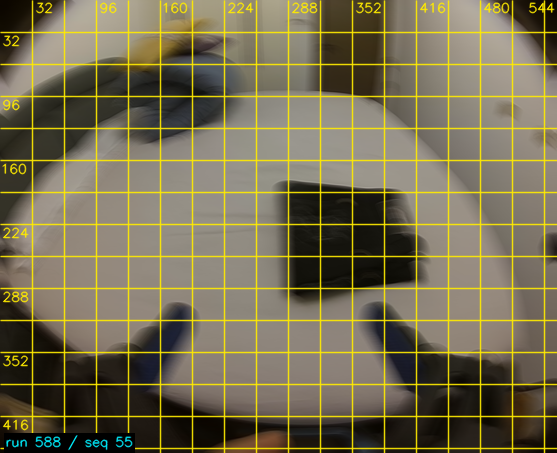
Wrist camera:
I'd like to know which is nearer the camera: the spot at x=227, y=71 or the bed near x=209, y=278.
The bed near x=209, y=278.
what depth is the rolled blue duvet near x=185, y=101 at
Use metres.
Roughly 0.767 meters.
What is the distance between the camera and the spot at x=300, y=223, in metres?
Roughly 0.376 meters.
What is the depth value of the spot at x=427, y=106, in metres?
Roughly 1.481 meters.
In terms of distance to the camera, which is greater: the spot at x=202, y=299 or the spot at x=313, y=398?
The spot at x=202, y=299.
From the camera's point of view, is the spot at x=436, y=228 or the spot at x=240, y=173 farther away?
The spot at x=240, y=173.
